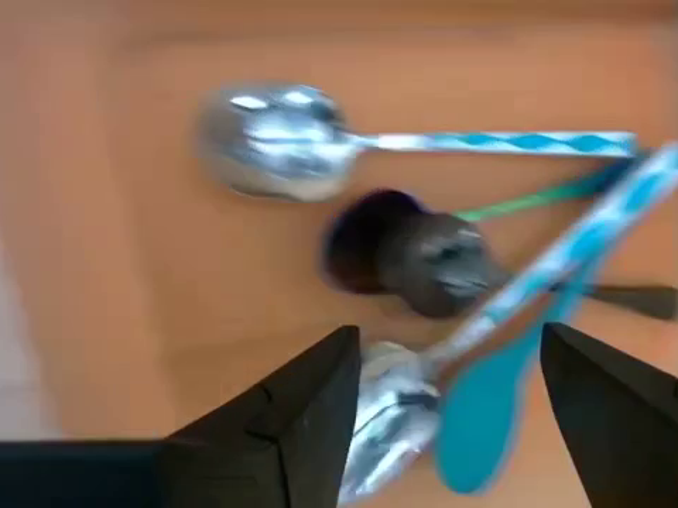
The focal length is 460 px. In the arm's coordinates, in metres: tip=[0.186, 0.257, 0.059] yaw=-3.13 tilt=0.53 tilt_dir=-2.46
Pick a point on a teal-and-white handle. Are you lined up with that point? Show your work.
Teal-and-white handle: at (551, 268)
Spot straight below the gripper: (364, 309)
Offset right in the image ≈ 0.078 m
Offset up in the image ≈ 0.013 m
Image right, in the arm's axes = (cos(yaw), sin(yaw)) = (cos(-3.13), sin(-3.13)) = (-1.000, -0.012)
Image up, in the arm's axes = (-sin(yaw), cos(yaw)) = (0.012, -1.000)
Move = offset right × image right + offset up × image up = 0.078 × (-1.000, -0.012) + 0.013 × (0.012, -1.000) = (-0.078, -0.014) m
Target = tip + move = (0.186, 0.257) + (-0.078, -0.014) = (0.108, 0.243) m
Distance to move = √((-0.078)² + (-0.014)²) = 0.079 m
Lined up (within 0.02 m)? 0.079 ≥ 0.02, so no
